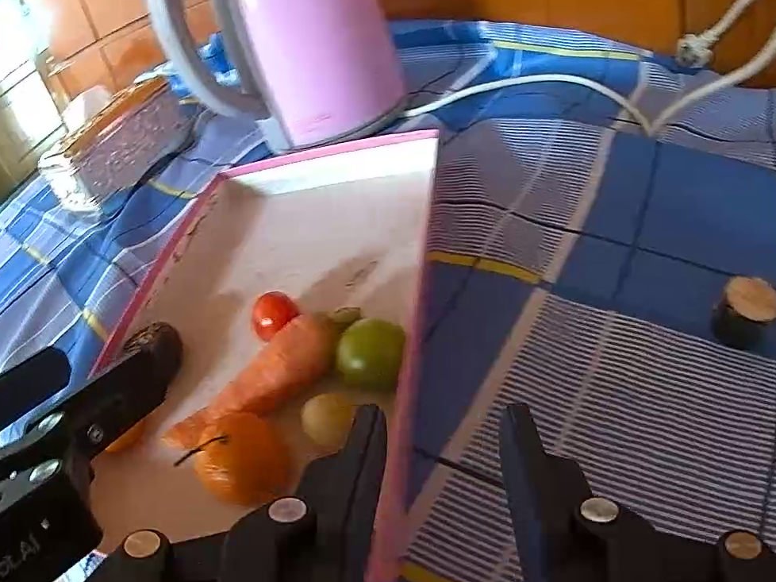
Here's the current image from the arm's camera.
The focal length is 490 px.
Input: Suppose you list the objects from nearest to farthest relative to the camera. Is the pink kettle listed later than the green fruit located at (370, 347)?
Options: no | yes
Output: yes
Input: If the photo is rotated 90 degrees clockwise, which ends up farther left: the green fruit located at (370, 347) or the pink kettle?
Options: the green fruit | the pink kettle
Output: the green fruit
